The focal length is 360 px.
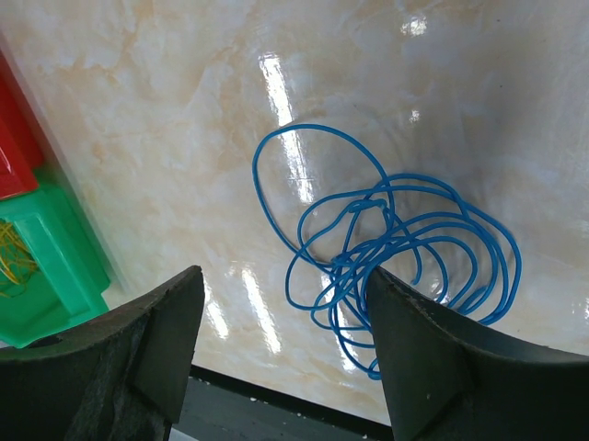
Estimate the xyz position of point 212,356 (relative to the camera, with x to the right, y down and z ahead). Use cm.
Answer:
(-7.2, 11.6, 31.3)

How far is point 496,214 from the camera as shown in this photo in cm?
14.0

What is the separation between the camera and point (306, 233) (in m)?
0.190

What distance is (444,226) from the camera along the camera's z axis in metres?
0.151

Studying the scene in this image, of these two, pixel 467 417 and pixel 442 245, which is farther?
pixel 442 245

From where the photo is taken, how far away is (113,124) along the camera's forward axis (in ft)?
0.716

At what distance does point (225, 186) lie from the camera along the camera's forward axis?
0.201 m

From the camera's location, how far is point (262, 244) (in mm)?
210

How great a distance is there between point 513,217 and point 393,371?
77 millimetres

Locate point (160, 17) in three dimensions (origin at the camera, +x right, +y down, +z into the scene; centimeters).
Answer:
(-6.2, -9.6, 16.6)

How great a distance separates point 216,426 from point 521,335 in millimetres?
326

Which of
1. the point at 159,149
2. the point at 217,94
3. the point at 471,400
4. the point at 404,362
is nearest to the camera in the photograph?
the point at 471,400

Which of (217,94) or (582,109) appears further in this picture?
(217,94)

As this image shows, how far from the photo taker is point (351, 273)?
0.596 feet

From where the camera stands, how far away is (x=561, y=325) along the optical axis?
5.90 inches

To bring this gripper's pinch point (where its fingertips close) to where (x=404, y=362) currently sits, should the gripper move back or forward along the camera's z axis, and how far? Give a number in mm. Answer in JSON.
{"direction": "back", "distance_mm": 49}

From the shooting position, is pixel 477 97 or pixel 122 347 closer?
pixel 122 347

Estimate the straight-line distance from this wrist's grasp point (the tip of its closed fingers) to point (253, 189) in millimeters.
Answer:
61

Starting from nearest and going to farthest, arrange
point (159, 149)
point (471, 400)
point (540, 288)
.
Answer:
point (471, 400)
point (540, 288)
point (159, 149)

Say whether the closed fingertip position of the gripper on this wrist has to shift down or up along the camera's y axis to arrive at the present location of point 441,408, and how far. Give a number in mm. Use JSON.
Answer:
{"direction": "down", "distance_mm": 19}

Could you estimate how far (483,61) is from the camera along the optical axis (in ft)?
0.384

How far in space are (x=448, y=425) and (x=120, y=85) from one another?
0.216 metres

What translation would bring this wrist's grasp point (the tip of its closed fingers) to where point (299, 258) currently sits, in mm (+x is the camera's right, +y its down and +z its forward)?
(7, -1, 53)

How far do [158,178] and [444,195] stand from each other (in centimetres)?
16.6

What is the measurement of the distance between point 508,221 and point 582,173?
0.094 feet

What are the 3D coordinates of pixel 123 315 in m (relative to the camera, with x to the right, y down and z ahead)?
(-0.043, 0.023, 0.091)

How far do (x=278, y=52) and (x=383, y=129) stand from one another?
0.176ft
